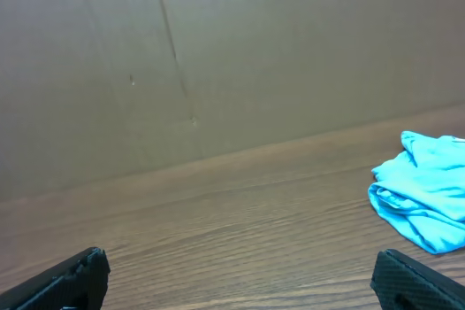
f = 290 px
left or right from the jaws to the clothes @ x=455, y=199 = right
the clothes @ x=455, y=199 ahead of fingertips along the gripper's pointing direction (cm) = 19.9
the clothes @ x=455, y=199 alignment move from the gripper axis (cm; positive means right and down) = [23.9, 10.2]
